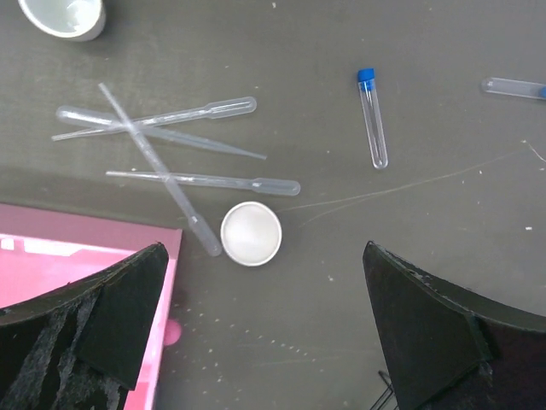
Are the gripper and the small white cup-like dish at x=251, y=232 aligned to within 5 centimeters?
No

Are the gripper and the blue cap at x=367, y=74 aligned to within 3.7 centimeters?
No

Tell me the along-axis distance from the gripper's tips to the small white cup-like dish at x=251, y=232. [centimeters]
8.5

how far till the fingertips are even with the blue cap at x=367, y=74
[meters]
0.178

